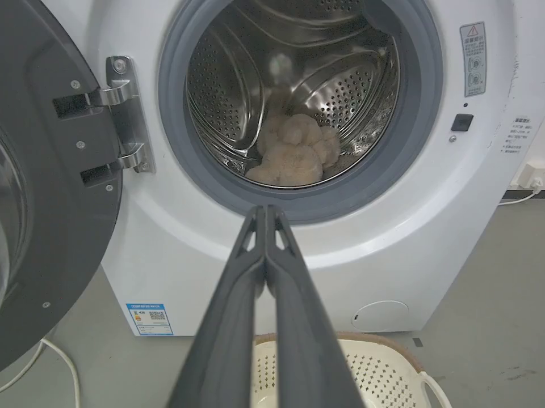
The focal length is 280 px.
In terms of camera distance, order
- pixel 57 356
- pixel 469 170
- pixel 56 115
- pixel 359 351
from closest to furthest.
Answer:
1. pixel 56 115
2. pixel 469 170
3. pixel 359 351
4. pixel 57 356

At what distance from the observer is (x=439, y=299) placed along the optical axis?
1.738 ft

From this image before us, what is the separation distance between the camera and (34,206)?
0.260 meters

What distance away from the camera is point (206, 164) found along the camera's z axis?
1.263 ft

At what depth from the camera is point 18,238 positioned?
25.7 centimetres

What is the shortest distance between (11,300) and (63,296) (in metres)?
0.051

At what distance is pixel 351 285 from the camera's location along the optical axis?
19.29 inches

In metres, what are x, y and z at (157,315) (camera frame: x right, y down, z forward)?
(-0.219, 0.211, 0.524)

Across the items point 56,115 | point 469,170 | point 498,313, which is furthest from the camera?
point 498,313

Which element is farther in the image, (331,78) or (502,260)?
(502,260)

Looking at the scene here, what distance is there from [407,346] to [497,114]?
0.499m

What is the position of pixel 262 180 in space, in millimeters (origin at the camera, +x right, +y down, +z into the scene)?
(-24, -49, 577)

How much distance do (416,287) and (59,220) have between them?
54.5 centimetres

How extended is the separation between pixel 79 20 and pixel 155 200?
224mm

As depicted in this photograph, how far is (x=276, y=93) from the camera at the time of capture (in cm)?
68.6

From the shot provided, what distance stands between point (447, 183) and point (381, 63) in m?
0.410

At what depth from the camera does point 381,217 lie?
42.8 cm

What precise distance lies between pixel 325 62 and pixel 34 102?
59.7cm

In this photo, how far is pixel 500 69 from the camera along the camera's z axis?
302 mm

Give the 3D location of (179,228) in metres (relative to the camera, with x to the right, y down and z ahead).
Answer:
(-0.142, 0.037, 0.419)

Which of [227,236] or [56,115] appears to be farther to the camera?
[227,236]

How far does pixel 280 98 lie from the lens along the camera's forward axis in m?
0.696

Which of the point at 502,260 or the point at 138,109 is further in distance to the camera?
the point at 502,260
